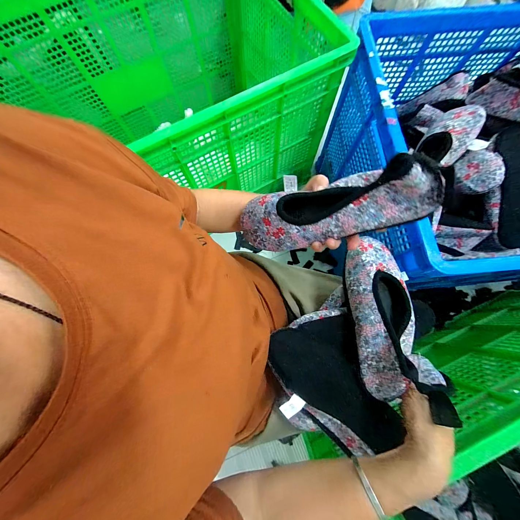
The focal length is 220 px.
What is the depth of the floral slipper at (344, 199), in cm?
29.4
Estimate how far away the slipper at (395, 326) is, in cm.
34.6
